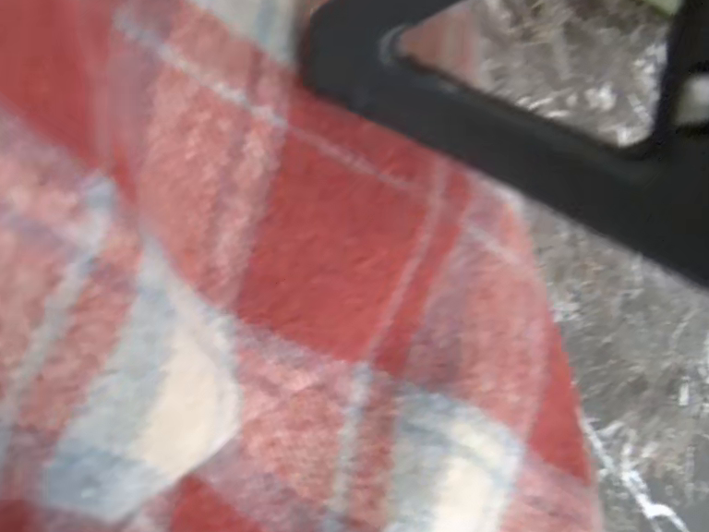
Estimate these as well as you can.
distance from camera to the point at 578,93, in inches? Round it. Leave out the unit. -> 13
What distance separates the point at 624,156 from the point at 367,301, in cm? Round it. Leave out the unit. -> 5
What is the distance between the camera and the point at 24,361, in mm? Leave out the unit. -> 68
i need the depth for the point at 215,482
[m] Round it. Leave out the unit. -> 0.11
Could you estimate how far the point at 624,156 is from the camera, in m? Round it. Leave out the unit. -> 0.12
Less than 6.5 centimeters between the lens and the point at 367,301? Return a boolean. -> false
